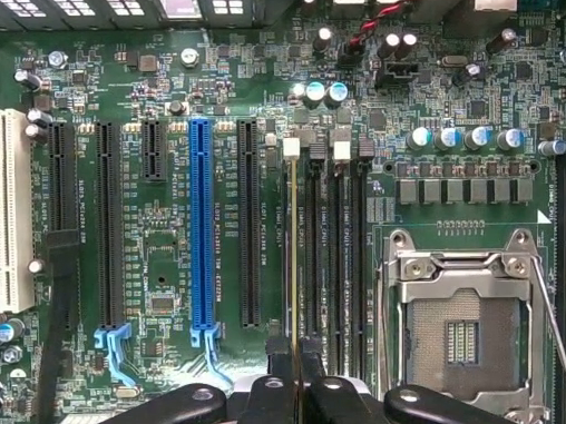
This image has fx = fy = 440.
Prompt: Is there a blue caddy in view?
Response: No

Prompt: Distance of the surface at 238,155 from the lens, in centimeters?
Response: In this image, the depth of the surface at 238,155 is roughly 19.1 centimeters.

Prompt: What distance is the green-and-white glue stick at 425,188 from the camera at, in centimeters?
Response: This photo doesn't show any green-and-white glue stick.

Prompt: Taking 50 centimeters as the threshold, is the square metal processor socket at 462,329 beyond it from the camera?
Response: No

